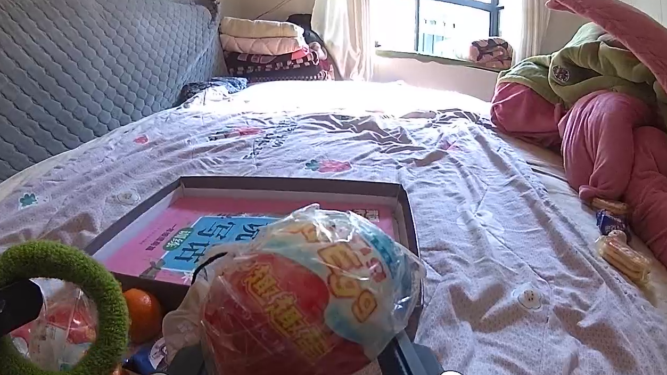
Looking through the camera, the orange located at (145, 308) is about 8.2 inches away.
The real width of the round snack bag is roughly 1.8 inches.
